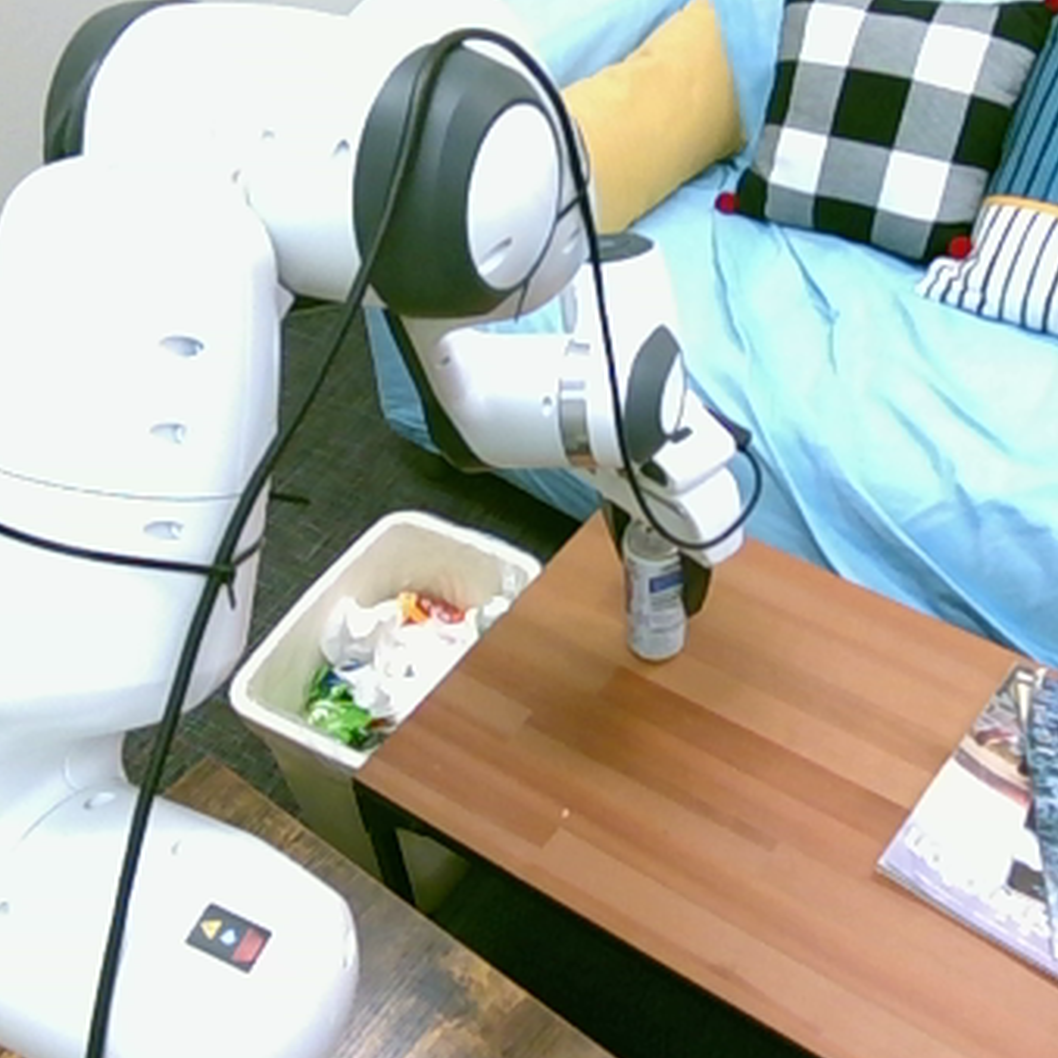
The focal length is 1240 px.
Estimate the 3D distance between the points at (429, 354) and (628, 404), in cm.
14.1
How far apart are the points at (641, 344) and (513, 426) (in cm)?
10.4
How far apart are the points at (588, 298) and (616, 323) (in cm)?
3.0
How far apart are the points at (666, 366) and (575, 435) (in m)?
0.078
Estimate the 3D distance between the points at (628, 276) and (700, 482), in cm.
17.4
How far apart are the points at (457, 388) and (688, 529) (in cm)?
24.6
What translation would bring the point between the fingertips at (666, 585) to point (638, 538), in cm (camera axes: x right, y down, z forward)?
-2.5, -4.3, 1.0
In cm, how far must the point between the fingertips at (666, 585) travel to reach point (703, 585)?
6.0
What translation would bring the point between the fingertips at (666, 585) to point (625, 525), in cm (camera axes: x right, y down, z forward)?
-3.7, -5.3, -0.8
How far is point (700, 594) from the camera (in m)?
1.078
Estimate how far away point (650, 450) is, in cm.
86.2
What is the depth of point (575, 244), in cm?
64.3
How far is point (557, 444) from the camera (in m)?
0.858
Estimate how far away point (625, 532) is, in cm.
111.9
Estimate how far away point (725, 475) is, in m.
0.963
